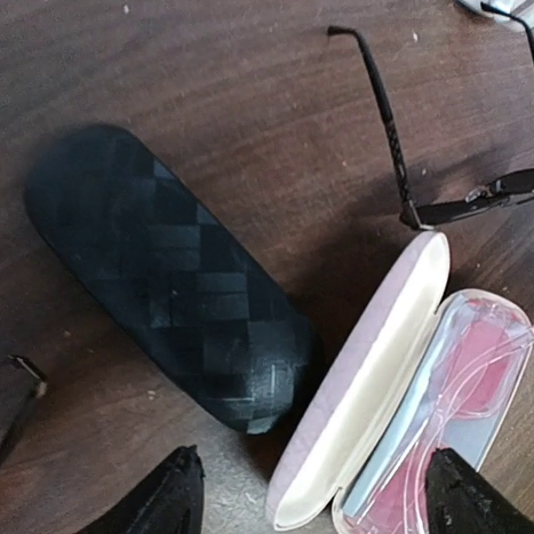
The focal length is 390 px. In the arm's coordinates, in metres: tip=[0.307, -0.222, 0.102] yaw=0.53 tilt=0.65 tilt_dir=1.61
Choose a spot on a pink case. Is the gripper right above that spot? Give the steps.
Pink case: pixel (406, 339)
Where the gripper would land: (265, 420)
Gap right in the image: about 0.074 m
Gap up in the image: about 0.032 m
Image right, in the arm's axes = (cos(yaw), sin(yaw)) = (cos(0.53), sin(0.53)) = (0.863, 0.506)
Image up, in the arm's axes = (-sin(yaw), cos(yaw)) = (-0.506, 0.863)
Move = gap right * image right + gap up * image up = 0.074 * (0.863, 0.506) + 0.032 * (-0.506, 0.863) = (0.048, 0.065) m
New position = tip + move = (0.307, -0.222) + (0.048, 0.065) = (0.355, -0.157) m
Length of the move = sqrt(0.048^2 + 0.065^2) = 0.081 m
Lined up (within 0.02 m)? 0.081 >= 0.02, so no
